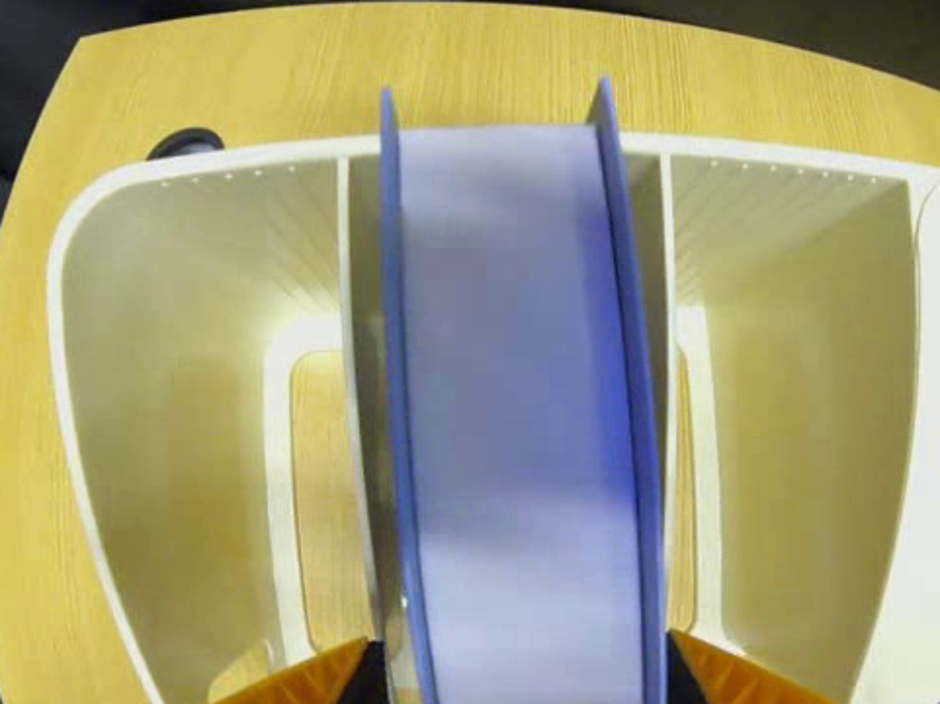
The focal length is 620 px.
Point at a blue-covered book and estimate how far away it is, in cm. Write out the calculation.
Position in the image: (524, 528)
Endpoints: (391, 518), (660, 502)
Size in pixels = √((660 − 391)² + (518 − 502)²) = 269 px
Physical size ≈ 5.1 cm
Depth = focal length × physical size ÷ size in pixels = 620 × 5.1 ÷ 269 = 11.8 cm
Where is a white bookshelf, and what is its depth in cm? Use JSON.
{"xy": [811, 468], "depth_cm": 22.2}
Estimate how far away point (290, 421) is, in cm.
29.9
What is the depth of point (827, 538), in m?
0.21
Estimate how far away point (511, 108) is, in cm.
34.4
